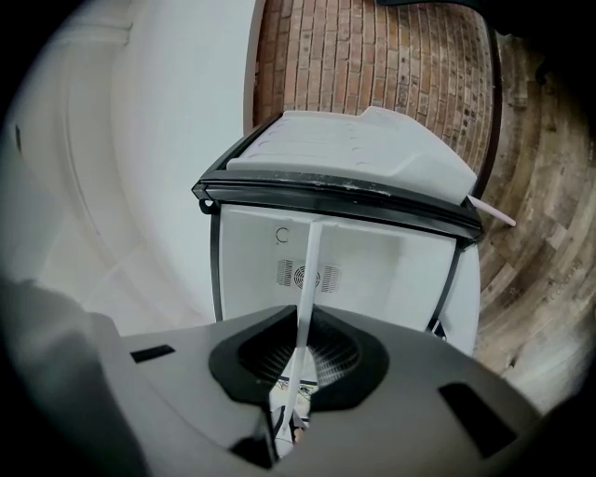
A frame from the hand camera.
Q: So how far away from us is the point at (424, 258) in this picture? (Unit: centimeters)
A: About 23.9 cm
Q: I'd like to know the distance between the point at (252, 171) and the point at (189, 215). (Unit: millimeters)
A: About 1008 mm
